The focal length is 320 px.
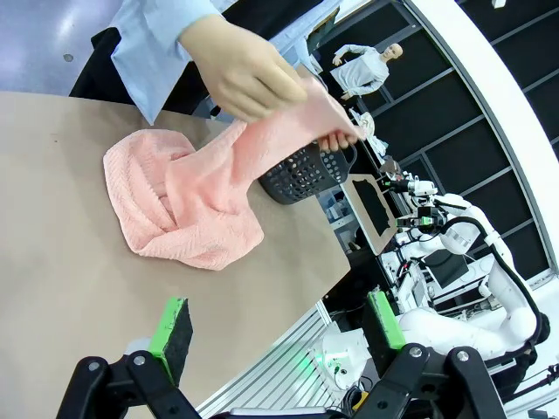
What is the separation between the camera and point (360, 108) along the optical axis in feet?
16.37

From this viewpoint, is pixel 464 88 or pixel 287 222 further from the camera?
pixel 464 88

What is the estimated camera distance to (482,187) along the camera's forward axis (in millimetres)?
4195

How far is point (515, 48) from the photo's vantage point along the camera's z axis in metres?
3.36

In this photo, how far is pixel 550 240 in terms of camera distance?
352.7 centimetres

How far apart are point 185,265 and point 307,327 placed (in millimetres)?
623

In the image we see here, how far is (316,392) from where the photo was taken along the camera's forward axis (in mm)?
897

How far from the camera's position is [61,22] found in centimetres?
153.9

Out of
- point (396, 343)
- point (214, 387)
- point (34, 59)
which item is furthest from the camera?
point (34, 59)

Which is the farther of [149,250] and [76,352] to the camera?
[149,250]

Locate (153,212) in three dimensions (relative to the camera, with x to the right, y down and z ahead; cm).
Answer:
(-22.8, -0.4, 54.5)

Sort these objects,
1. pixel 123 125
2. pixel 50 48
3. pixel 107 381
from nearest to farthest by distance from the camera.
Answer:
1. pixel 107 381
2. pixel 123 125
3. pixel 50 48

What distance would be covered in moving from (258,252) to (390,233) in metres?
2.06

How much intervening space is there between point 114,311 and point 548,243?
546.8 centimetres

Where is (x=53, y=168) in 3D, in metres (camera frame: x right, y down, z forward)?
(-0.352, -0.072, 0.404)

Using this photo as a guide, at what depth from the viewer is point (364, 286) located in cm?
211.4

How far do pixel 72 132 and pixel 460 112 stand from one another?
5.13 meters

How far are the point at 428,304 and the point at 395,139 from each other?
10.181 ft

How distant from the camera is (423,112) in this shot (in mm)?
4498

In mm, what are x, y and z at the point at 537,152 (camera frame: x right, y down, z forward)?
(3840, -927, 3499)

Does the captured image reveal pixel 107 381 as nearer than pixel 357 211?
Yes

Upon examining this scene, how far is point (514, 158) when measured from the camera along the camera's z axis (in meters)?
3.75

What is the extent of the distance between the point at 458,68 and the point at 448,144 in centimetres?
125.3
